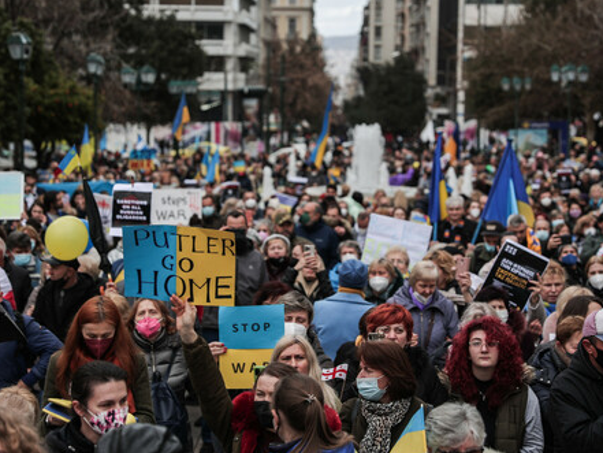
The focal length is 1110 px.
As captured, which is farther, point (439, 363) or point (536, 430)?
point (439, 363)

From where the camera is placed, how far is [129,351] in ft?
17.6

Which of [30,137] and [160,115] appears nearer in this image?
[30,137]

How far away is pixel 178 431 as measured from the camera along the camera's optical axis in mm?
5524

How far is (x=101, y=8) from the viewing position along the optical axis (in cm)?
4826

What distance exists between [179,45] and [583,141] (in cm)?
2302

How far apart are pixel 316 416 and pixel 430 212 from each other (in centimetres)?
1057

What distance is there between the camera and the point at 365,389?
4936mm

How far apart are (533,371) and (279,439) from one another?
5.06 ft

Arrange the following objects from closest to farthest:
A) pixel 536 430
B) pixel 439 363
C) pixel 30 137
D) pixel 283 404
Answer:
pixel 283 404, pixel 536 430, pixel 439 363, pixel 30 137

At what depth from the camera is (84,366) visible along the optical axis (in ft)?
14.3

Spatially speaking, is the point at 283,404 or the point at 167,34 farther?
the point at 167,34

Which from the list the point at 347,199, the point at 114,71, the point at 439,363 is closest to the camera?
the point at 439,363

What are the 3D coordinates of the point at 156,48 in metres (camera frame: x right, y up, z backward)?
(-7.61, 9.33, -58.38)

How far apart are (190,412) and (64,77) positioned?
2747cm

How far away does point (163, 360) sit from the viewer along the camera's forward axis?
6.54 meters

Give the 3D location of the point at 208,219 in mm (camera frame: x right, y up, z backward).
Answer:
(-1120, 82, -13397)

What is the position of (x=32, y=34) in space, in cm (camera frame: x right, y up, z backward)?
(-798, 567, -3298)

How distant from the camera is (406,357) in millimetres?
5037

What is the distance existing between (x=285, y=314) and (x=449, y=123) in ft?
136

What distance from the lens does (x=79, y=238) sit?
7.83 m

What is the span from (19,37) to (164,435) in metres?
17.5

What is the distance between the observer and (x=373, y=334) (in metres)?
5.83
